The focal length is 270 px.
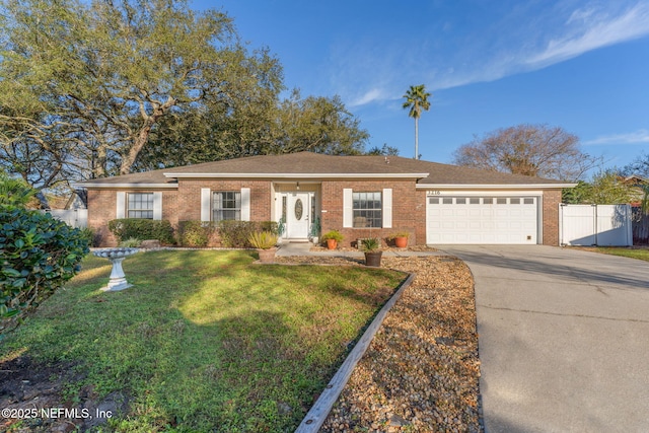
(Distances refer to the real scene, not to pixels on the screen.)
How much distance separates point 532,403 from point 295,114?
20.1 metres

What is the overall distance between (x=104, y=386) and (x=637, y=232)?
1847cm

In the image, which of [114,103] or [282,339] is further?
[114,103]

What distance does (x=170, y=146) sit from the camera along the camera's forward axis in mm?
19250

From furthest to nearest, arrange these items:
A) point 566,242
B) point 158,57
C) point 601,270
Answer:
point 158,57
point 566,242
point 601,270

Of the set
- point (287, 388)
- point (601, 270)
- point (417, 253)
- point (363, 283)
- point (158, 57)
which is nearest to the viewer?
point (287, 388)

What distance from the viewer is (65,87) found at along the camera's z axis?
13.2 metres

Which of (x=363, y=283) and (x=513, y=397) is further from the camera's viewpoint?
(x=363, y=283)

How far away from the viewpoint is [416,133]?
26609 millimetres

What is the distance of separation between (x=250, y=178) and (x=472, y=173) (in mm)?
9809

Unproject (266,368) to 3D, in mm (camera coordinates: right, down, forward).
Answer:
(-531, 1386, 2504)

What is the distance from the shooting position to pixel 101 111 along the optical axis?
51.3 ft

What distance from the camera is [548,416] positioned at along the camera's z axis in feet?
6.79

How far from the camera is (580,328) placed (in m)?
3.50

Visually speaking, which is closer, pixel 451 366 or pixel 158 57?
pixel 451 366

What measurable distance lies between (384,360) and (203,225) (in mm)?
9128

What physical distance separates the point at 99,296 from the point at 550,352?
240 inches

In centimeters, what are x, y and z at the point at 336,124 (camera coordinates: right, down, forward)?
(89, -703, 2094)

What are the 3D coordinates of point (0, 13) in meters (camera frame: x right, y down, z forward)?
(-14.78, -9.25, 12.53)

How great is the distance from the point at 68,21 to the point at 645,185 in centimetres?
2820

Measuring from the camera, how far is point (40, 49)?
12875 mm

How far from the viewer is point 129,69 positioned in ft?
43.8

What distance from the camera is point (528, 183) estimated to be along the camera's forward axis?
11.3m
